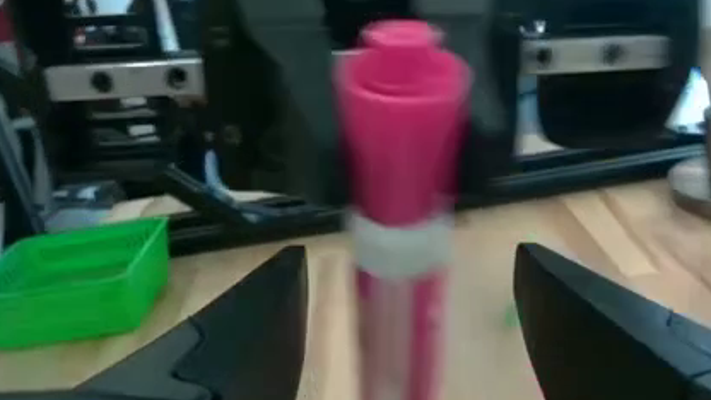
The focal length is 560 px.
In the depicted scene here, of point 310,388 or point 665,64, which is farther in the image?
point 310,388

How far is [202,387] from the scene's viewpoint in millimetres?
57

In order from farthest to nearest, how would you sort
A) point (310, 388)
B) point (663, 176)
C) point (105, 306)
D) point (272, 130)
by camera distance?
point (663, 176)
point (105, 306)
point (310, 388)
point (272, 130)

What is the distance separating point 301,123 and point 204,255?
49.2 cm

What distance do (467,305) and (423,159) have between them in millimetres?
344

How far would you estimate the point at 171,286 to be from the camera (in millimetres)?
524

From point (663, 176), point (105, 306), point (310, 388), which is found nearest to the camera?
point (310, 388)

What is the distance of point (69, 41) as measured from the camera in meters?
0.156

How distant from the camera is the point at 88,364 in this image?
43.2cm

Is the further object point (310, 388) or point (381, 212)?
point (310, 388)

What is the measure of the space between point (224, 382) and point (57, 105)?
0.127 meters

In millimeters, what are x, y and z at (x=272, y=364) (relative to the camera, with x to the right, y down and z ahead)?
(-11, 23, 79)

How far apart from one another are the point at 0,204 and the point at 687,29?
59.6cm

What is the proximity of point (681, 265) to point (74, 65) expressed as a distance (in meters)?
0.410

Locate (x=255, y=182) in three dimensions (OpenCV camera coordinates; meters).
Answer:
(-0.026, -0.005, 0.147)

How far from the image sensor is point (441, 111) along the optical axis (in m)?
0.081

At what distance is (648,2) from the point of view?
152mm

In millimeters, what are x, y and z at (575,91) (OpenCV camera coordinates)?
(68, -34, 169)

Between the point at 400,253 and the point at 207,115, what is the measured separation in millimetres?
74

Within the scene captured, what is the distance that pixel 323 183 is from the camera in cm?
9.1

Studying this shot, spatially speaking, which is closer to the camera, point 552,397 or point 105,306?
point 552,397

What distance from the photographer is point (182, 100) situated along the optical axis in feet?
0.530

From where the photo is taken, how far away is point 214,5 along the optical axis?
0.134 metres
